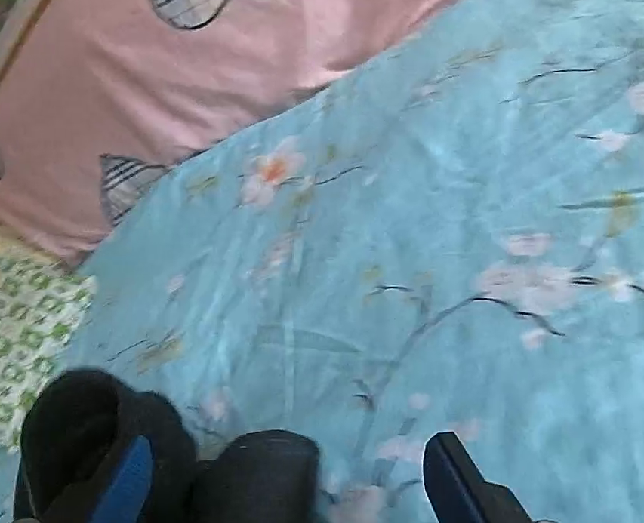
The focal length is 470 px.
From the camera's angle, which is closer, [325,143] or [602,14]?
[602,14]

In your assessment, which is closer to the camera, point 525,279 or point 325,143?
point 525,279

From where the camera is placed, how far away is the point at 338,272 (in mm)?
300

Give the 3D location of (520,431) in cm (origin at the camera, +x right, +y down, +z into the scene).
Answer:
(6.8, 5.5, 13.9)

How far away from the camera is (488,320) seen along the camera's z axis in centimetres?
18.4

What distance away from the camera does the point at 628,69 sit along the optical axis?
211mm

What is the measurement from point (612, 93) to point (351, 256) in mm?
194

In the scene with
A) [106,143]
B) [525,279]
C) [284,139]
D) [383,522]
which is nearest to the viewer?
[383,522]

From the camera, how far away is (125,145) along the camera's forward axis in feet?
2.13

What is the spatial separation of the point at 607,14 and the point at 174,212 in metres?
0.57

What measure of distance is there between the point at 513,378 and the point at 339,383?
94 mm

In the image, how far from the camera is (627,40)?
226 millimetres

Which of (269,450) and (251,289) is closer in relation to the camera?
(269,450)

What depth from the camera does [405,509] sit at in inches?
5.76

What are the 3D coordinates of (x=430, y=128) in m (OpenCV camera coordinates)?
(0.081, -0.099, 0.328)

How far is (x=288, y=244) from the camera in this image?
39.2 centimetres

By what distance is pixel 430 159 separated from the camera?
302 mm

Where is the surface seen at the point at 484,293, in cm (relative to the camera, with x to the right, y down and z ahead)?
(7.2, 1.3, 19.8)

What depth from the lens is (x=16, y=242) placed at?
2.579ft

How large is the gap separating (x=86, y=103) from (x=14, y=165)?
0.21 metres

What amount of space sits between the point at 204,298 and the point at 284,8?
0.37 metres

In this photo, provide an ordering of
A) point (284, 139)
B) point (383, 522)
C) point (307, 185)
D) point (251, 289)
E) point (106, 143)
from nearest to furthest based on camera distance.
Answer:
point (383, 522), point (251, 289), point (307, 185), point (284, 139), point (106, 143)

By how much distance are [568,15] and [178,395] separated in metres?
0.45
